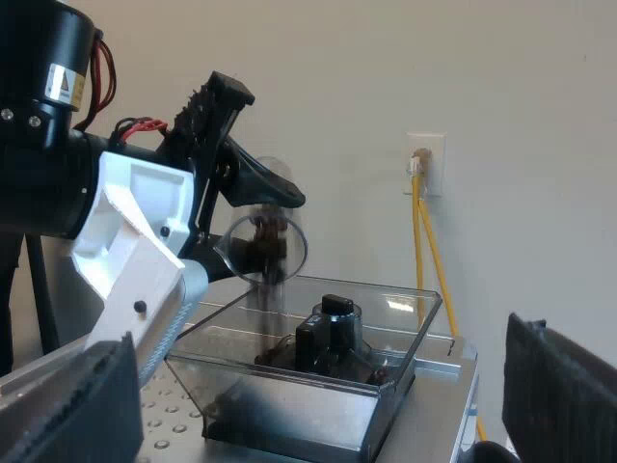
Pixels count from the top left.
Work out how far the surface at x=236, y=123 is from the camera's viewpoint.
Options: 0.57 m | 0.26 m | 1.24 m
1.24 m
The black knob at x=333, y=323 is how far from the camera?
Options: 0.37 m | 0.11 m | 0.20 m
0.37 m
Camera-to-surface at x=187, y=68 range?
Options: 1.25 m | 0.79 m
1.25 m
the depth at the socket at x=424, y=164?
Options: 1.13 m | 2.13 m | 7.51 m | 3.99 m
1.13 m
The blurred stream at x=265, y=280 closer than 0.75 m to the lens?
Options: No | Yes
Yes
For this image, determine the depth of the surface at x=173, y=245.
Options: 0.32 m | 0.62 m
0.32 m
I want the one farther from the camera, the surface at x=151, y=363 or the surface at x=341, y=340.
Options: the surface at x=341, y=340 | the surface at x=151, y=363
the surface at x=341, y=340
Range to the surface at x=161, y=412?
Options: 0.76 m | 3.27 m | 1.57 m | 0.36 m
0.36 m
